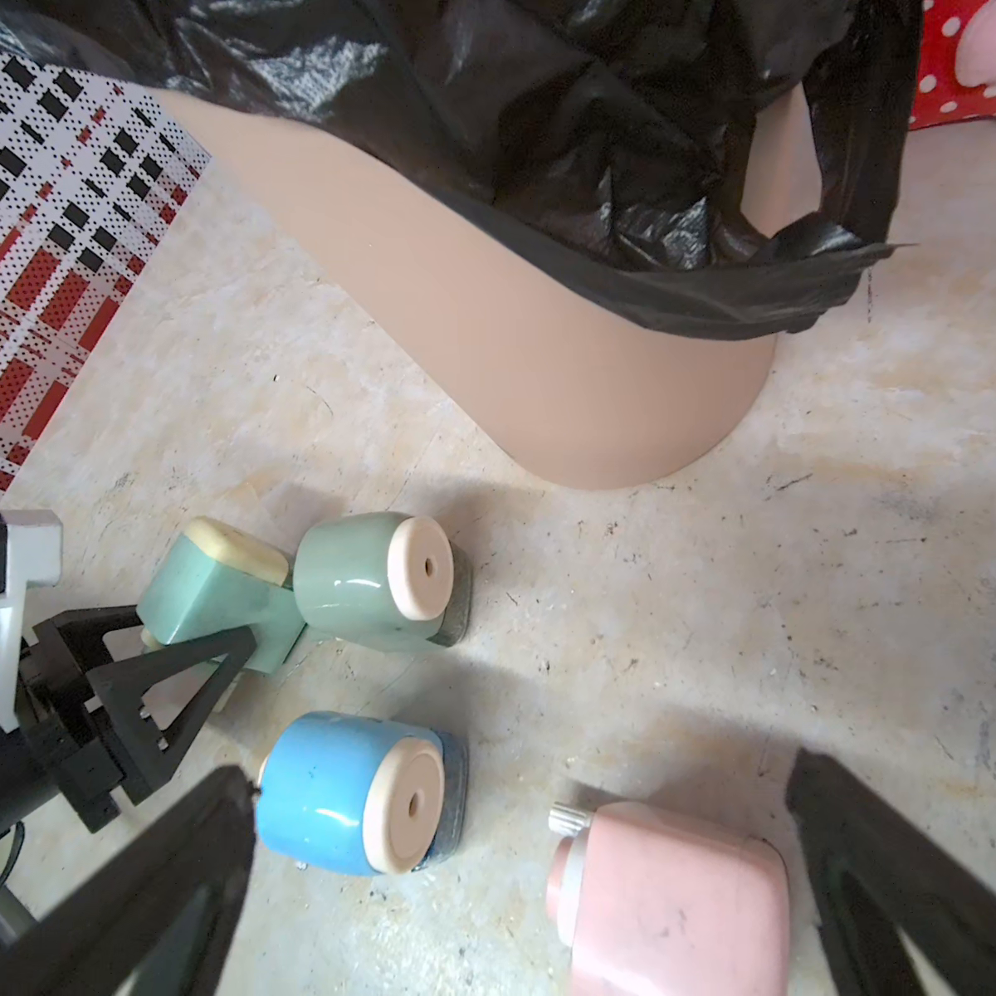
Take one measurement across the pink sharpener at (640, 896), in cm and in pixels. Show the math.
Physical span ~ 8.0 cm
Edge pixels: (545, 896), (789, 896)
Apparent span = 789 - 545 = 244 px
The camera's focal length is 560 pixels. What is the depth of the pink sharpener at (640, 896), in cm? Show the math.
Depth = focal length * physical span / apparent span = 560 * 8.0 / 244 = 18.4 cm
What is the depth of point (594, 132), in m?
0.133
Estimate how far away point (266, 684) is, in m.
0.370
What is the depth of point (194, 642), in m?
0.305
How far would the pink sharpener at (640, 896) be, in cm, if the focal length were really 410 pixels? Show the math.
Depth = focal length * physical span / apparent span = 410 * 8.0 / 244 = 13.4 cm
